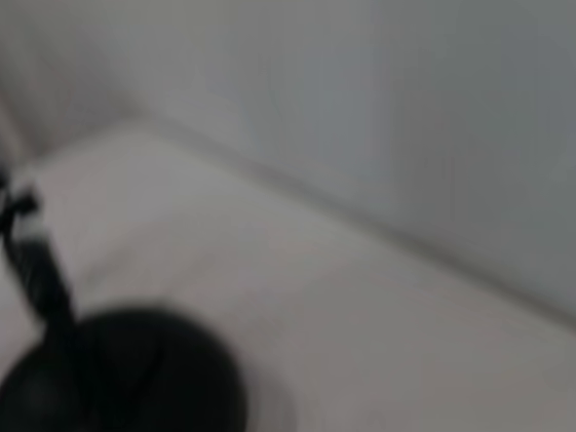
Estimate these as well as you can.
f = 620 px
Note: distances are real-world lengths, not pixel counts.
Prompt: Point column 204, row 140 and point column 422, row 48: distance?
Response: Just about 25.6 cm.

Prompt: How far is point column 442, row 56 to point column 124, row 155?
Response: That's roughly 34.2 cm.

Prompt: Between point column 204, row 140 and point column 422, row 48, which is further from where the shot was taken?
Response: My answer is point column 204, row 140.

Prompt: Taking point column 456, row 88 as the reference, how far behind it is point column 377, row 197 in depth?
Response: About 9.5 cm.

